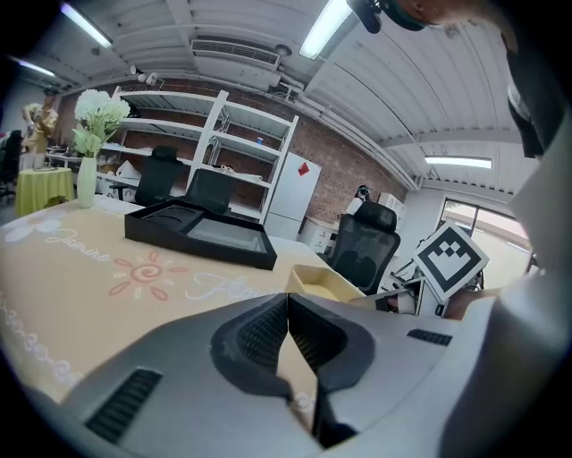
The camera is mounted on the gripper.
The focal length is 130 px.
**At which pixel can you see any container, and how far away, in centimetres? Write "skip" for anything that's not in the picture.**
[325, 281], 25.2 centimeters

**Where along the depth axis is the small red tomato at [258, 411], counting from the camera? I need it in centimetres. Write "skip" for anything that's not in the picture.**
skip

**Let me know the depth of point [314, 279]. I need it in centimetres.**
~24.8 centimeters.

